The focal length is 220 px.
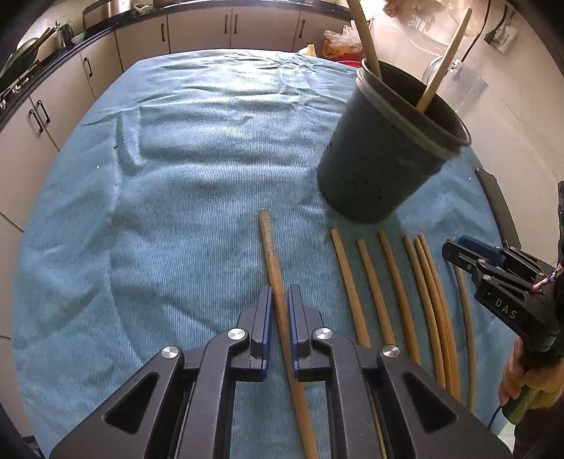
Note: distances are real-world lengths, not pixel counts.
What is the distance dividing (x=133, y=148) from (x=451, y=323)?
0.334 meters

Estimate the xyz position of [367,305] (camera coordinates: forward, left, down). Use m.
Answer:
(0.137, -0.061, 0.049)

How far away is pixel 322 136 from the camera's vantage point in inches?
7.88

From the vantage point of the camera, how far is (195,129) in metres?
0.179

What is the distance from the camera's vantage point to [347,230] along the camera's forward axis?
0.158 m

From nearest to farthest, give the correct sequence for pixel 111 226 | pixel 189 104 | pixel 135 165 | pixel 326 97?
pixel 111 226 < pixel 135 165 < pixel 189 104 < pixel 326 97

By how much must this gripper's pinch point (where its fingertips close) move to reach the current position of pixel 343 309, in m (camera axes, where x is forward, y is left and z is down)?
(0.002, -0.042, 0.014)

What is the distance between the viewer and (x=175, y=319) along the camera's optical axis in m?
0.113

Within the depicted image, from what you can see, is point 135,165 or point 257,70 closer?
point 135,165

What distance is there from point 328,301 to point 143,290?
11.9 cm

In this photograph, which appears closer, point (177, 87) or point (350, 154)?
point (350, 154)

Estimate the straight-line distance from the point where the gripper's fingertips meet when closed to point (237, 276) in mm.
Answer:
28

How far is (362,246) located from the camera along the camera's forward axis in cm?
15.2

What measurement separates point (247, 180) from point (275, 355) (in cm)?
12.4

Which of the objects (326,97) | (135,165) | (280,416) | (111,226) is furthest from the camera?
(326,97)

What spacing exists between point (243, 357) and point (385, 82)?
0.577 feet

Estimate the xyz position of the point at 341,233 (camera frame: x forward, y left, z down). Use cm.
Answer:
(15.7, -4.5, -0.1)

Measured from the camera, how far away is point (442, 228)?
0.181 meters

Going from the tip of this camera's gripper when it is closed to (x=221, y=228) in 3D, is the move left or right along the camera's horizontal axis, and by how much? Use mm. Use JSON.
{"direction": "left", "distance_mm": 39}

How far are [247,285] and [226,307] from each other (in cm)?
1.9

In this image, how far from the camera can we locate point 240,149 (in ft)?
0.572

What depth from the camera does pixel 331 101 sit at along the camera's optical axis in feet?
0.785

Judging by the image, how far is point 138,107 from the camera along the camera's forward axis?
187mm

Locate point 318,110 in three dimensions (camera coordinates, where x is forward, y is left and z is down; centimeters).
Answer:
(22.2, -4.5, -14.6)

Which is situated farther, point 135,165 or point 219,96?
point 219,96

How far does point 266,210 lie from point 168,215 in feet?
0.233

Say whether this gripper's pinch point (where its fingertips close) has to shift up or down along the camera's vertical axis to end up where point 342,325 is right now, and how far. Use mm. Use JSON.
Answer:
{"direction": "down", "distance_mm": 23}
